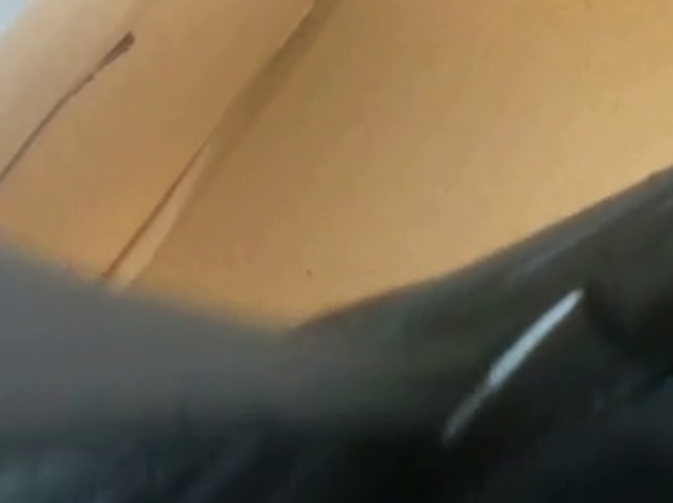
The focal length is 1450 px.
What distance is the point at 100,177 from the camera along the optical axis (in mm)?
344

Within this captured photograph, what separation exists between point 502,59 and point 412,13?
0.028m

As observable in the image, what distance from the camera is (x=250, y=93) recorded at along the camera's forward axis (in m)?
0.405

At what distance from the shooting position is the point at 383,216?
1.302 feet

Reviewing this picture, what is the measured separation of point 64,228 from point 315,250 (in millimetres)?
77

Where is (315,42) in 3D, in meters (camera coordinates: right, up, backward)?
(-0.006, 0.058, -0.411)

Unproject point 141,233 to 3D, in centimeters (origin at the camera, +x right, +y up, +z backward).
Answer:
(-5.2, 0.5, -39.5)

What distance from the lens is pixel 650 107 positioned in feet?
1.316

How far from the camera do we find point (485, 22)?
0.411 metres

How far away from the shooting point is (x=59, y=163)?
317 millimetres

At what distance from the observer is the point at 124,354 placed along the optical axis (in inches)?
4.29

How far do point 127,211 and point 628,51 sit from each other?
0.145 meters

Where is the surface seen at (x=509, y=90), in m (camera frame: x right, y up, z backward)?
(0.048, 0.045, -0.405)

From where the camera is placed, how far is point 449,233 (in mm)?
395

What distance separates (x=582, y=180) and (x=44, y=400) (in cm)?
30.6

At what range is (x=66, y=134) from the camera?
1.020 ft
